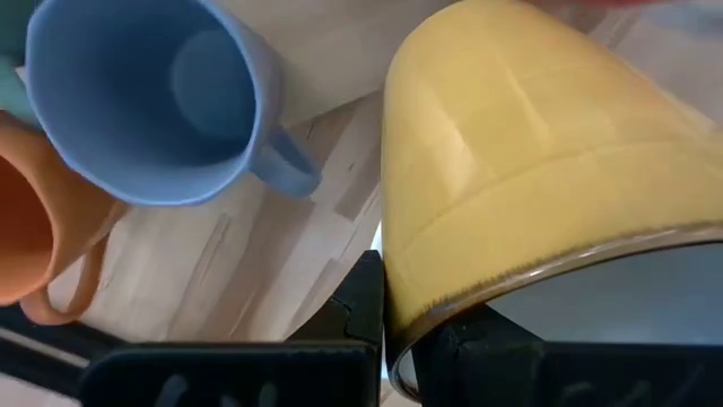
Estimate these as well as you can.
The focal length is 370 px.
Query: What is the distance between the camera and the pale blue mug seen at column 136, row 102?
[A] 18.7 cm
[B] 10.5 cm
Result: A
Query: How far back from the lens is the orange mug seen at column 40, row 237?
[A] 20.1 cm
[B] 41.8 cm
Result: A
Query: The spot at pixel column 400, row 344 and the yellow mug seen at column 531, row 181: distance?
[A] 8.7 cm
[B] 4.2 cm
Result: B
